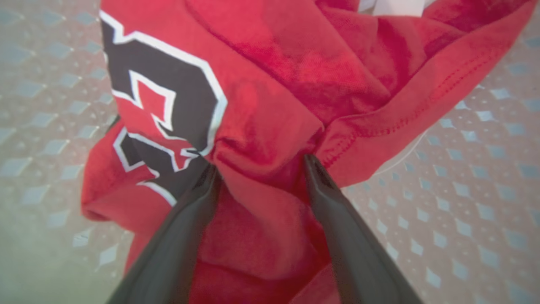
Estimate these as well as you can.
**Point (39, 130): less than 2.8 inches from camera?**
no

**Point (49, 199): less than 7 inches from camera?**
yes

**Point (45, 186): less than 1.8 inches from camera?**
no

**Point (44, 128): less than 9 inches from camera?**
yes

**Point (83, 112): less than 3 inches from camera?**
no

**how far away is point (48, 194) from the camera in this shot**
Point (48, 194) sits about 87 millimeters away.

